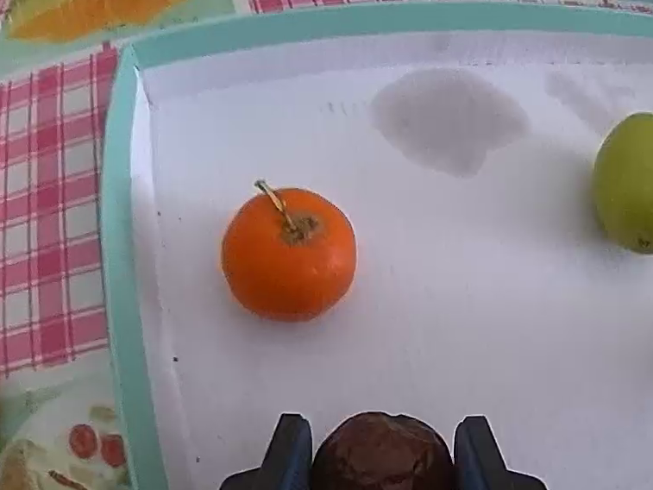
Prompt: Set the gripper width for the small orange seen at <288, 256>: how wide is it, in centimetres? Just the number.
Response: 3.4

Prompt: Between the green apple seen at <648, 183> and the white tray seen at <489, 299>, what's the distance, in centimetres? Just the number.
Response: 6.3

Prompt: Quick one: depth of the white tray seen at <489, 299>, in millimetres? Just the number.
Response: 159

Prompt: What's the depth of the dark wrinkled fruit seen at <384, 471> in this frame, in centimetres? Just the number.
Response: 10.3

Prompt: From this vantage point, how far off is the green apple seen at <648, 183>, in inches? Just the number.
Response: 5.8

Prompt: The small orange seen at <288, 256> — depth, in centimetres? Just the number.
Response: 12.5

